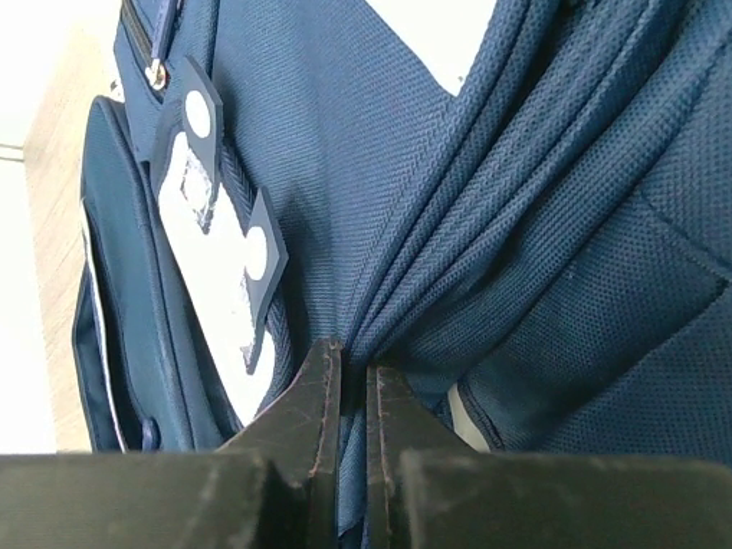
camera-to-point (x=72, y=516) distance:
3.1 cm
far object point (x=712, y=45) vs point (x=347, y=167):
point (x=347, y=167)
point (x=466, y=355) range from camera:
11.7 cm
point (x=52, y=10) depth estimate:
67.6 cm
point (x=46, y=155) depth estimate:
74.7 cm
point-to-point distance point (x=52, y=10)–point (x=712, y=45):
78.4 cm
